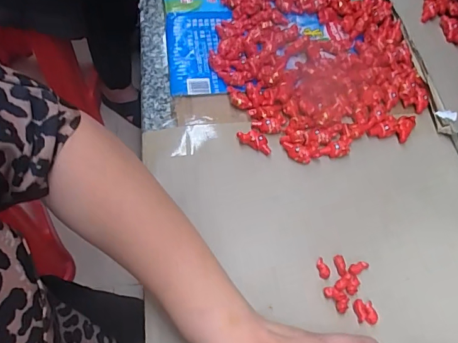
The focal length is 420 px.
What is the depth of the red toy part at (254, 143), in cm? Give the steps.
Edges: (236, 134), (270, 150)
True size ≈ 3.9 cm
Size in pixels = √((270 - 236)² + (150 - 134)²) = 38 px
Distance = focal length × true size / size in pixels = 420 × 3.9 / 38 = 43.1 cm
